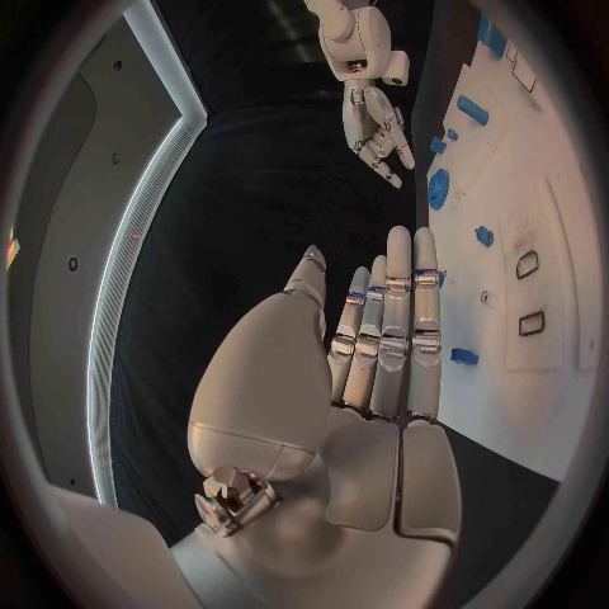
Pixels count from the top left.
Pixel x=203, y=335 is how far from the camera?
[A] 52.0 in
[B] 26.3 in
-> [B]
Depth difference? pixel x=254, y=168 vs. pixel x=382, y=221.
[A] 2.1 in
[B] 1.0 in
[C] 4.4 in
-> [C]
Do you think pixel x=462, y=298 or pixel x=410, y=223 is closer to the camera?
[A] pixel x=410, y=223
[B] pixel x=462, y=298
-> [B]
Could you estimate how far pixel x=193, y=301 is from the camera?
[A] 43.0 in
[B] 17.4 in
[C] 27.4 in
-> [C]
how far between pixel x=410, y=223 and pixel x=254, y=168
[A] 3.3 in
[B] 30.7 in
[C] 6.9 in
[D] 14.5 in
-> [B]
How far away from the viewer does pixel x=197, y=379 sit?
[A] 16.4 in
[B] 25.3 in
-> [B]
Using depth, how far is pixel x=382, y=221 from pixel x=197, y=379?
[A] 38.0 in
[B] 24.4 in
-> [A]
